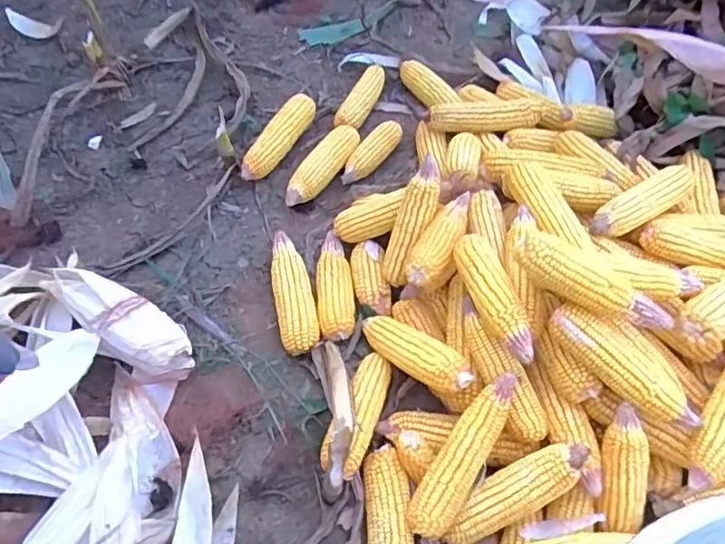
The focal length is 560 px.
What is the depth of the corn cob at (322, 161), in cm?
95.7
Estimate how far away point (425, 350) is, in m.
0.689
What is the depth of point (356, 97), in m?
1.038
